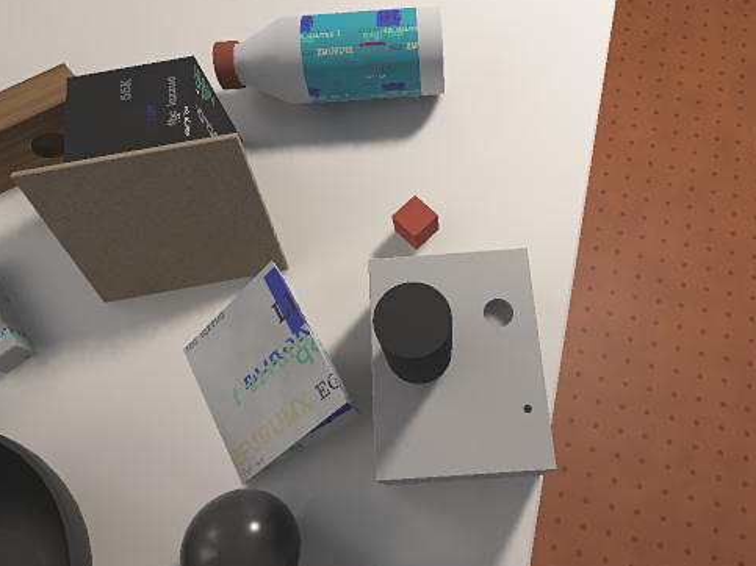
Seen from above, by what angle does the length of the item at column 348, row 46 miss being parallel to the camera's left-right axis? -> around 1°
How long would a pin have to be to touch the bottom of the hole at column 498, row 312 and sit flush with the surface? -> around 7 millimetres
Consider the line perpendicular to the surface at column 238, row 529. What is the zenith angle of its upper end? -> around 25°
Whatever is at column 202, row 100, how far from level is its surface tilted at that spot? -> around 88°
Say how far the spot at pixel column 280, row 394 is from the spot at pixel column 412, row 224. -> around 124 millimetres
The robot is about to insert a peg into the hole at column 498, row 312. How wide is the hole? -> around 15 millimetres
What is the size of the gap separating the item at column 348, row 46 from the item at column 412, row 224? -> around 75 millimetres
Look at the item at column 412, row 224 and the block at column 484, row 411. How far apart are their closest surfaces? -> around 27 millimetres
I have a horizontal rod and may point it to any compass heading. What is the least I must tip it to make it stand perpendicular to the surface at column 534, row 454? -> around 90°
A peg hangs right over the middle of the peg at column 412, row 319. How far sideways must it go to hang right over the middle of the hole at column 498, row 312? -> around 44 millimetres
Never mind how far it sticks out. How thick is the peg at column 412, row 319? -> around 33 millimetres
